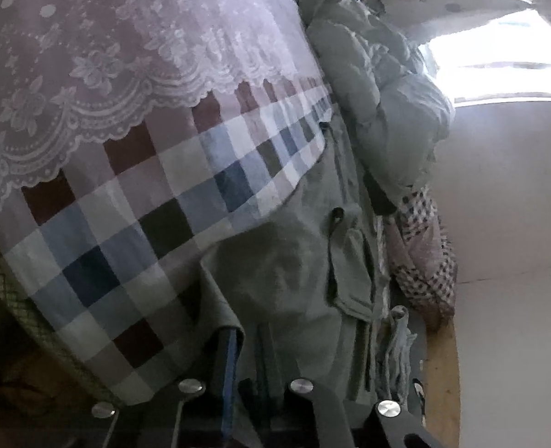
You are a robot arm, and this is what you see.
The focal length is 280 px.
Tell me the distance from the viewpoint to the point at (149, 142). [cm] No need to be exact.
Answer: 13 centimeters
quick q: the point at (251, 160) farther from cam than the point at (142, 220)? Answer yes or no.
Answer: Yes
Is it the case that the point at (83, 74) is closer to the camera than the point at (185, 74)? Answer yes or no.
Answer: Yes
What's the camera depth reading for the point at (153, 358) (cm)? No need to be exact.
Answer: 14 centimeters
Taking 26 centimeters as the threshold, is the point at (159, 302) beyond it from the camera? Answer yes or no.
Answer: No
Let me check the distance from the point at (185, 74) to the point at (142, 220). [cm] No need to be exact.
Answer: 8 centimeters
